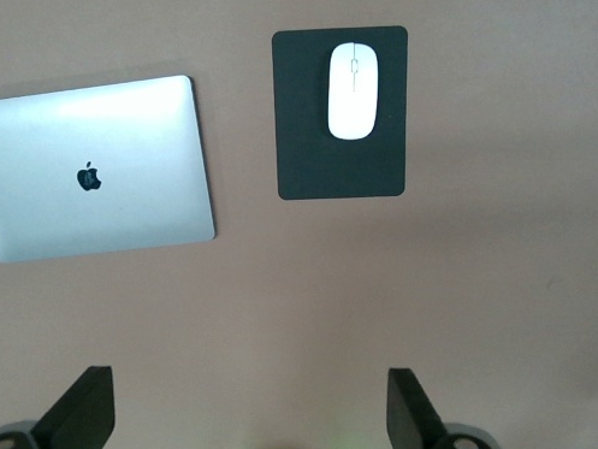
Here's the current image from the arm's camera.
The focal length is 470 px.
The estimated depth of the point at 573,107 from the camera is 59.3 cm.
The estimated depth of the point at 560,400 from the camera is 70.5 cm.
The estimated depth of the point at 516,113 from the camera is 59.3 cm.
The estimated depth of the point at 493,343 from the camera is 67.7 cm.
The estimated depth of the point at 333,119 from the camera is 56.8 cm.
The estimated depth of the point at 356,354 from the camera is 67.6 cm.
